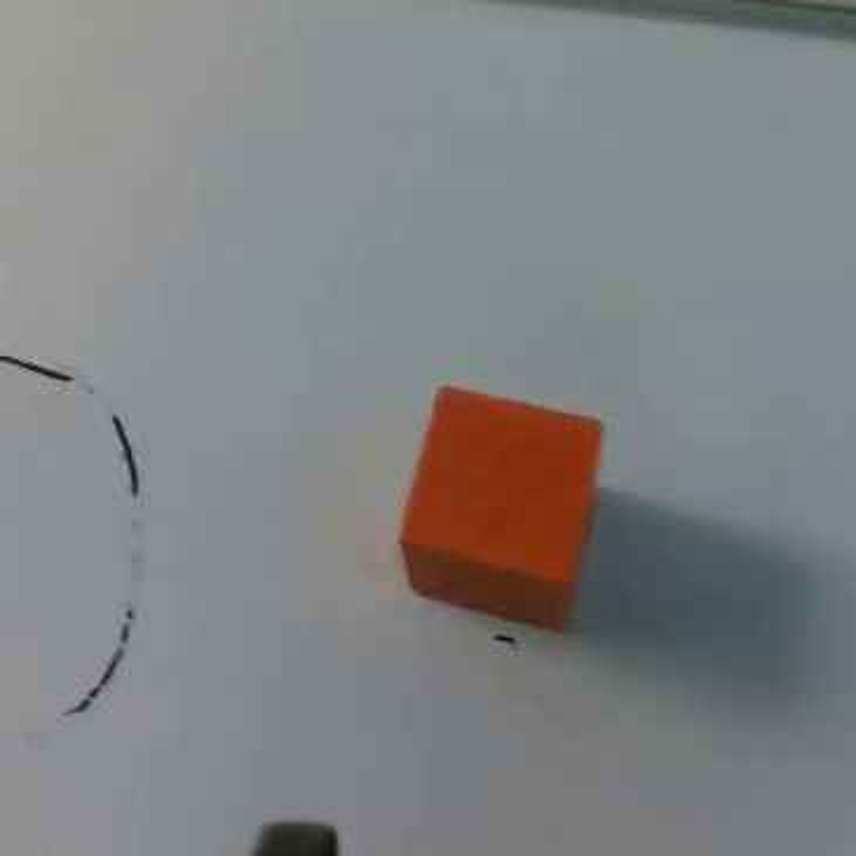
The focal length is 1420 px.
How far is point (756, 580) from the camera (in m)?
0.433
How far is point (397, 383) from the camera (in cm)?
46.8
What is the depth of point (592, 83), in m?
0.502
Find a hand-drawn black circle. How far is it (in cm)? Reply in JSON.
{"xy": [111, 430], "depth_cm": 47.3}
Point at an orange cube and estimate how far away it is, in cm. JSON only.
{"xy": [503, 484], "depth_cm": 39.3}
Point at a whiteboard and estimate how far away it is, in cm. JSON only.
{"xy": [268, 207], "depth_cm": 49.8}
